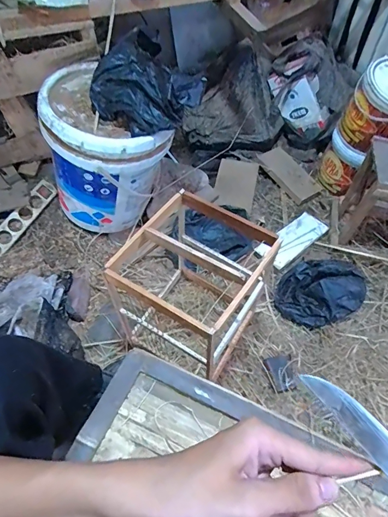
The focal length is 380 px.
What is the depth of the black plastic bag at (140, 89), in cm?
79.3
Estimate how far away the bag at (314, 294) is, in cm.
96.2
